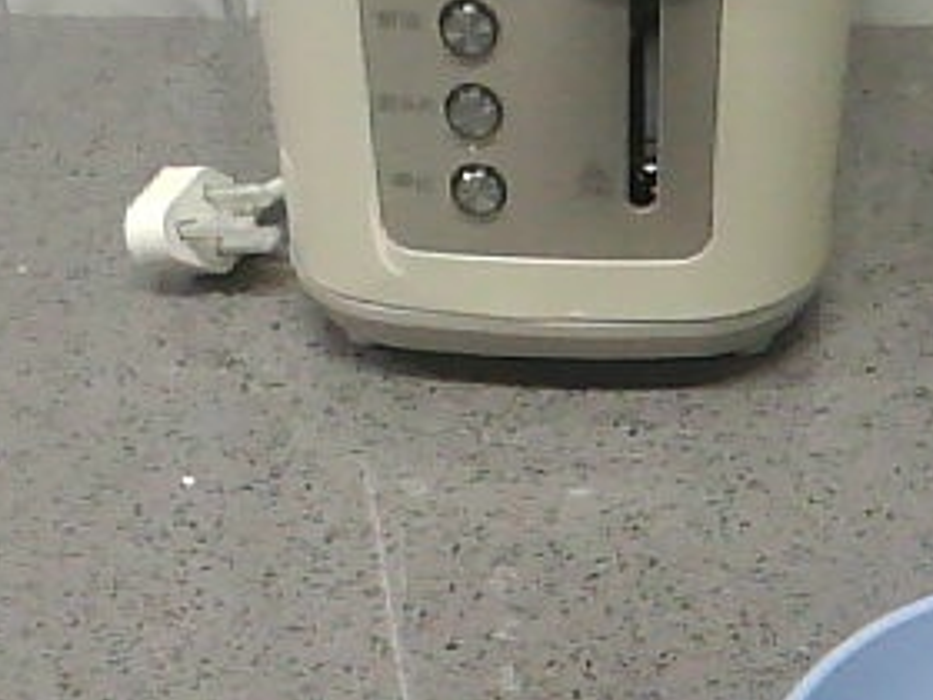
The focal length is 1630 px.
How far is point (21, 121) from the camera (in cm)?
57.6
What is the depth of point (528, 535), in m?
0.399
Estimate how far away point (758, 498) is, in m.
0.409
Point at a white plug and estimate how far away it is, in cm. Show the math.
Location: (191, 221)
Opposite edges: (128, 220), (258, 220)
Apparent size = 258 − 128 = 130 px
True size ≈ 3.6 cm
Depth = focal length × true size ÷ apparent size = 1630 × 3.6 ÷ 130 = 45.1 cm
